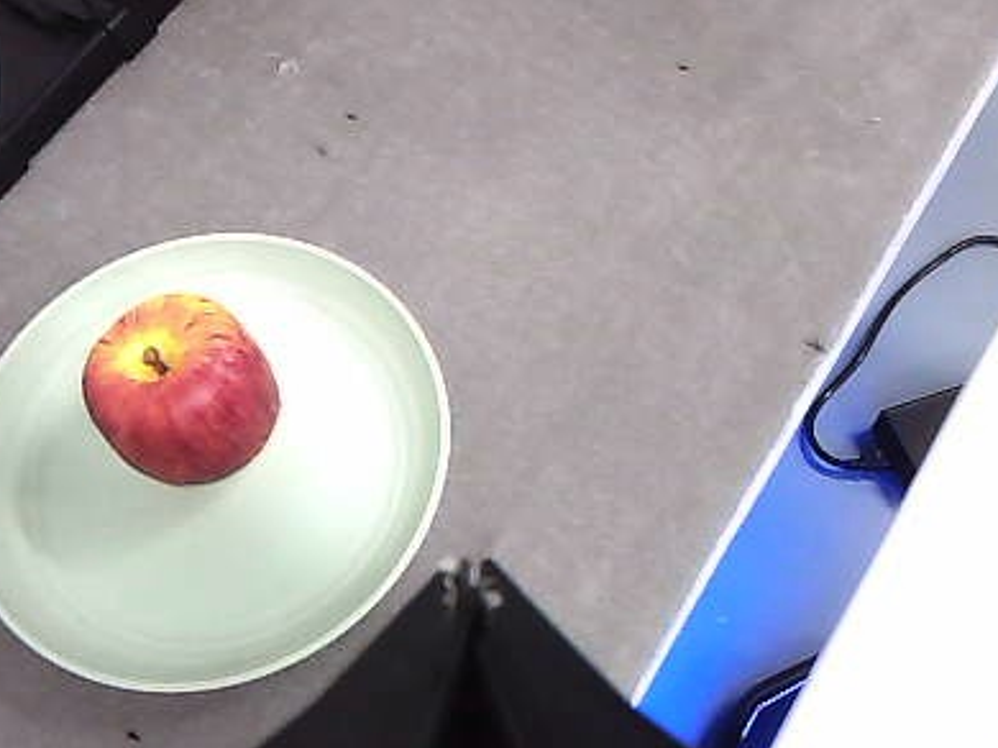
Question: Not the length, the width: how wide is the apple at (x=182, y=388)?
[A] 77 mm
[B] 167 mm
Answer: A

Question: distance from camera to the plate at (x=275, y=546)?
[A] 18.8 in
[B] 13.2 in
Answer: A

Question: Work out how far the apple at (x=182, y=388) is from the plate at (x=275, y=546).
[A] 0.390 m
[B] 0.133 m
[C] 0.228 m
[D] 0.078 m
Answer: D

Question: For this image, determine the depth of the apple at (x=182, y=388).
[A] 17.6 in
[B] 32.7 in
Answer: A

